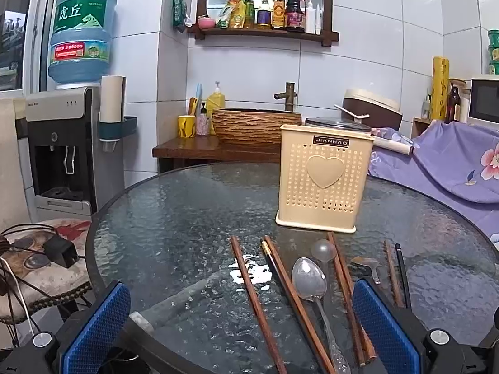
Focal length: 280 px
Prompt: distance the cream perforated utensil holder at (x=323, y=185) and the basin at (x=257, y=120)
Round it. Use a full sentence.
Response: Taking depth into account, the cream perforated utensil holder at (x=323, y=185) and the basin at (x=257, y=120) are 67 cm apart.

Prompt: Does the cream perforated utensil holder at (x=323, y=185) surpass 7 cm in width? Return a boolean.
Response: True

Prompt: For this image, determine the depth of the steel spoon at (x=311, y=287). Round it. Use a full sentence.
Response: Measured from the camera, the steel spoon at (x=311, y=287) is 28 cm away.

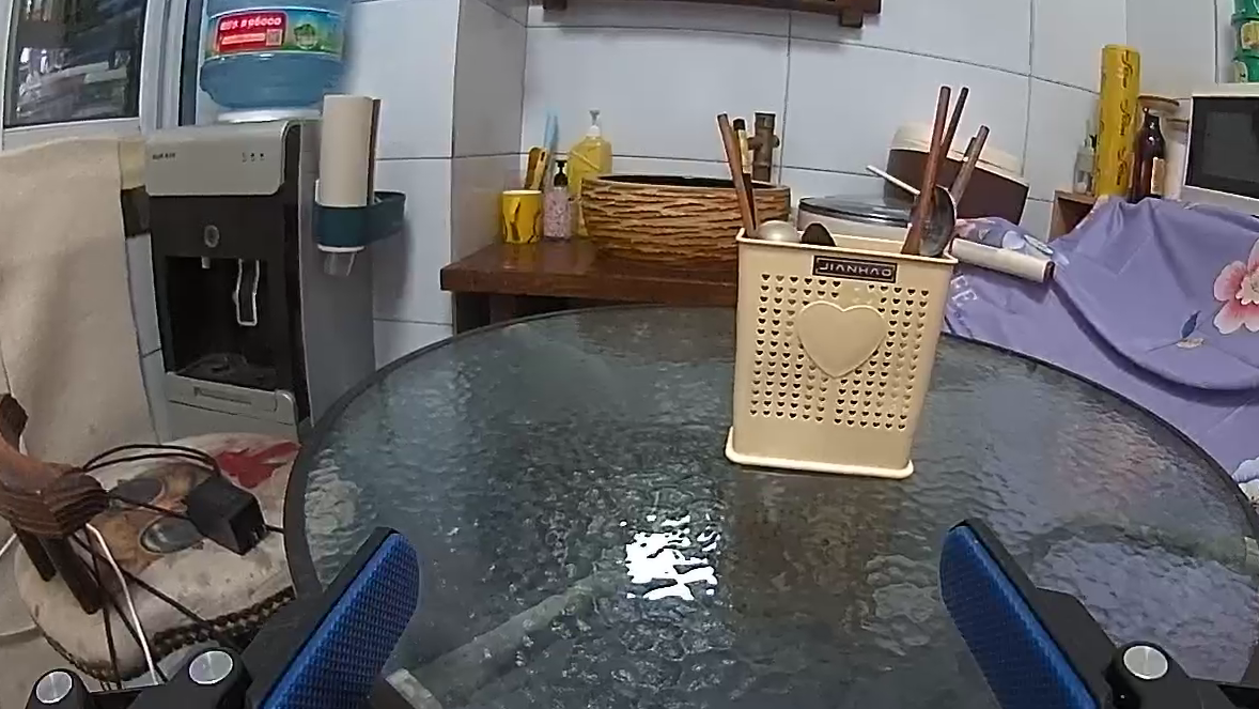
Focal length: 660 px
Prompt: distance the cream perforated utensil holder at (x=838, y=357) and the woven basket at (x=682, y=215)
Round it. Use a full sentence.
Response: Taking depth into account, the cream perforated utensil holder at (x=838, y=357) and the woven basket at (x=682, y=215) are 67 cm apart.

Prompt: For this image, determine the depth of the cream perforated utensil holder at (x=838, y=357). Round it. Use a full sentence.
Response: Measured from the camera, the cream perforated utensil holder at (x=838, y=357) is 42 cm away.

